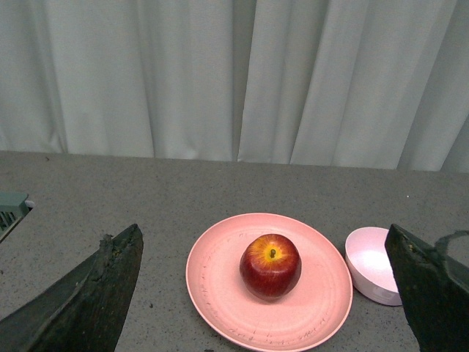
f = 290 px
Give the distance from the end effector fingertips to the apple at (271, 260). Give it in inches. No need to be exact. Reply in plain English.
Straight-line range from the fingertips to the apple at (271, 260): 11 in.
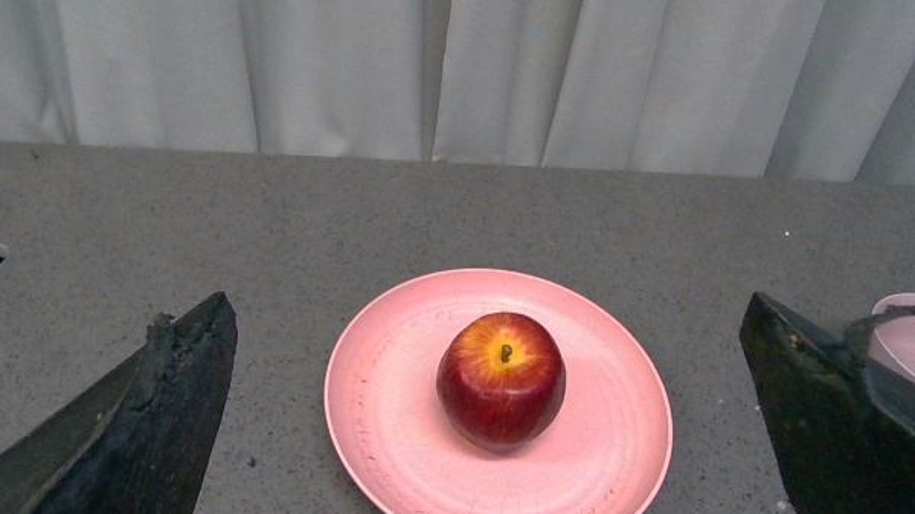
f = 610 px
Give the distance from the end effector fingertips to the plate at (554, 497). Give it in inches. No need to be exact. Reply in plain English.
Straight-line range from the fingertips to the plate at (554, 497): 12 in.
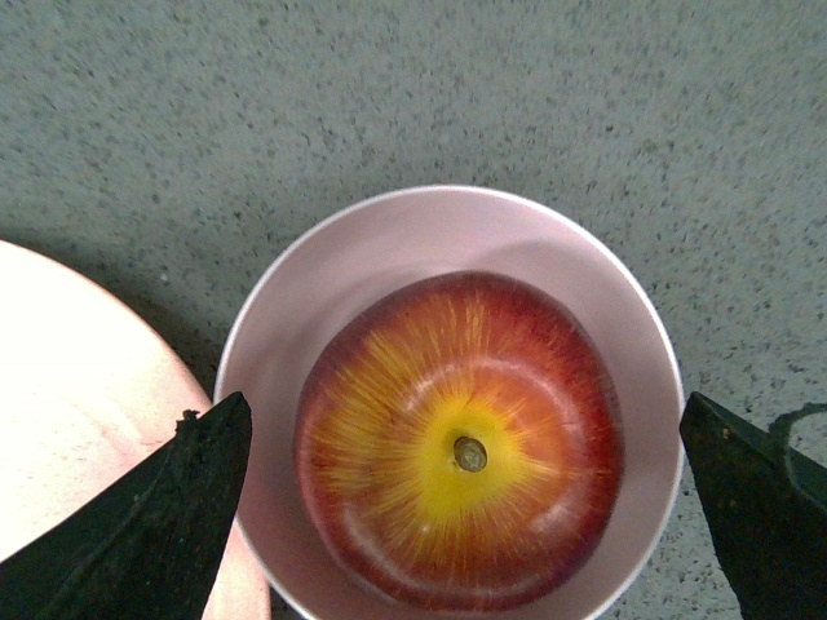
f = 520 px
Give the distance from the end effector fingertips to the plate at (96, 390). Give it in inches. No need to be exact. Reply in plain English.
Straight-line range from the fingertips to the plate at (96, 390): 5 in.
